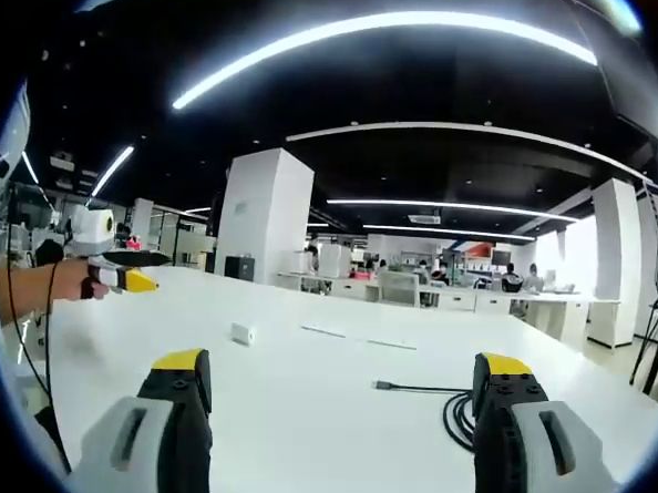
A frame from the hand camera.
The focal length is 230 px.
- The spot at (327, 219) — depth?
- It's roughly 529.0 cm from the lens.
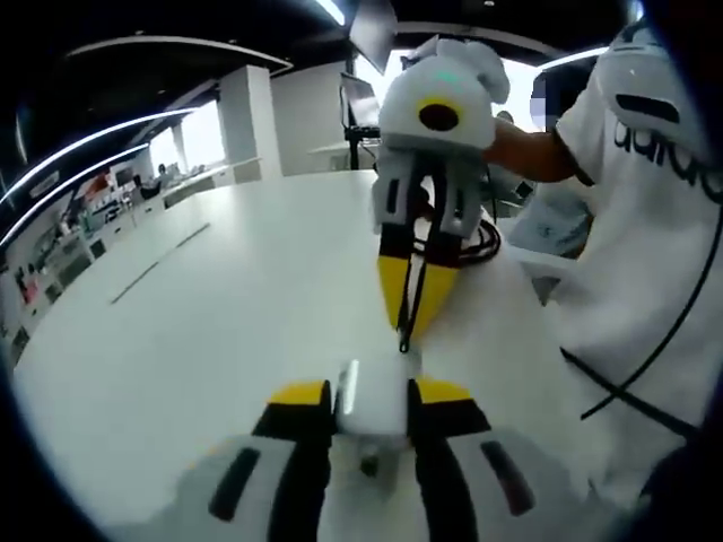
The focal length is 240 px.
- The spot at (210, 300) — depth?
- It's roughly 22.3 cm from the lens.
